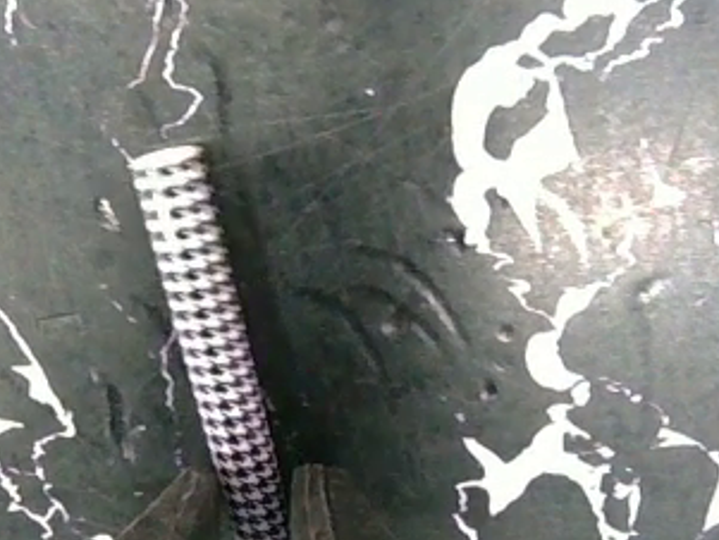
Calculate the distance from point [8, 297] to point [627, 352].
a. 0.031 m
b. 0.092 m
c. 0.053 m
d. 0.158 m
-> b
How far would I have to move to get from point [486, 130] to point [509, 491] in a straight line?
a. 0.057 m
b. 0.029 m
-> a
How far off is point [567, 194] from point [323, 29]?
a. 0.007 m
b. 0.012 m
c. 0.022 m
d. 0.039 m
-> d
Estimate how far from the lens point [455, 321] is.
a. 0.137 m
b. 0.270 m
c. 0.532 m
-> a
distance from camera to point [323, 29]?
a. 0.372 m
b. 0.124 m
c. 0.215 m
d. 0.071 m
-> b
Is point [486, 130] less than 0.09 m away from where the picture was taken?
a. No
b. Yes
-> a
